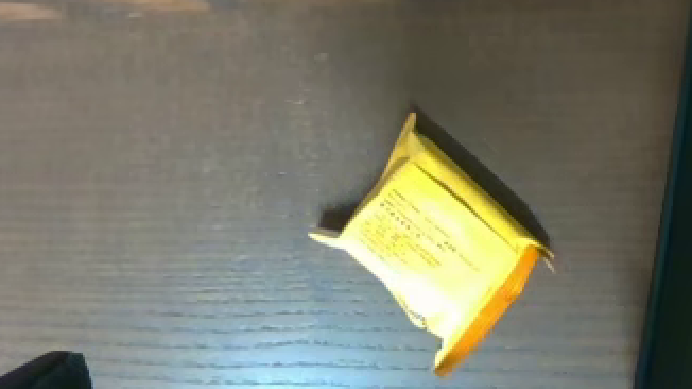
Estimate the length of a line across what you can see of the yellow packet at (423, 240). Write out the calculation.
Real size ≈ 6.3 cm
Endpoints: (372, 189), (499, 318)
Size in pixels = sqrt((499 - 372)^2 + (318 - 189)^2) = 181 px
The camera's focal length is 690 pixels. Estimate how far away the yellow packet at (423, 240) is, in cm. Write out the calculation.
Distance from the camera = focal length * real size / size in pixels = 690 * 6.3 / 181 = 24.0 cm
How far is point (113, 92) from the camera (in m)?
0.275
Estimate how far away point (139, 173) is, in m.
0.272
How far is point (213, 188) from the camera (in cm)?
27.1
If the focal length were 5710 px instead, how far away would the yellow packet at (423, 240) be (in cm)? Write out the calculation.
Distance from the camera = focal length * real size / size in pixels = 5710 * 6.3 / 181 = 198.7 cm
